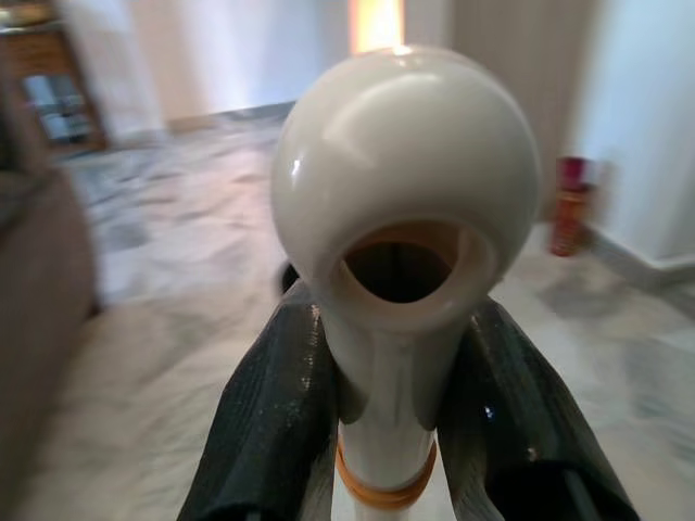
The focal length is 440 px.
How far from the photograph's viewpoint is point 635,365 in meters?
0.983

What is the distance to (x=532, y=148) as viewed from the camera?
0.063 meters

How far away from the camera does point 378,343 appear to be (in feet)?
0.198

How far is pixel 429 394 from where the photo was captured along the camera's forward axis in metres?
0.071

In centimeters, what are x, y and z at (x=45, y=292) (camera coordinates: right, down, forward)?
(-64.2, 7.1, 91.8)

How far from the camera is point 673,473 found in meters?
0.821

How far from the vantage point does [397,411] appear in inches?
2.87

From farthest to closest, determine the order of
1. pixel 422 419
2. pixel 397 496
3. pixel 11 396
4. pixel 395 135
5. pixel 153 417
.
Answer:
pixel 153 417, pixel 11 396, pixel 397 496, pixel 422 419, pixel 395 135

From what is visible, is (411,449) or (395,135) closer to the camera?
(395,135)

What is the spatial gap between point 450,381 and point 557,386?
16 mm

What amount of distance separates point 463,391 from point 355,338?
0.065 feet

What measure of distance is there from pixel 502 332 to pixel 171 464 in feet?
3.225

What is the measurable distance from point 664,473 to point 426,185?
1036 millimetres

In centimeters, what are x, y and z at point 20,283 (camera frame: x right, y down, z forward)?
(-64.3, 4.9, 85.0)

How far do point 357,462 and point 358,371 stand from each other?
3.6 cm

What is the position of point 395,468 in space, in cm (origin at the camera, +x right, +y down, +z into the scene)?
(0.9, 4.3, 9.1)

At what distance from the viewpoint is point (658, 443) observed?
2.806 ft

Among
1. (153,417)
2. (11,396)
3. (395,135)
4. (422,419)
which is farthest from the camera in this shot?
(153,417)

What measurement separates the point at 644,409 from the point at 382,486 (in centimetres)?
102.9

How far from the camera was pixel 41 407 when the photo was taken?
2.829 feet

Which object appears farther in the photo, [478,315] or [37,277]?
[37,277]

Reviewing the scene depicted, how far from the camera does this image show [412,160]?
5.6cm
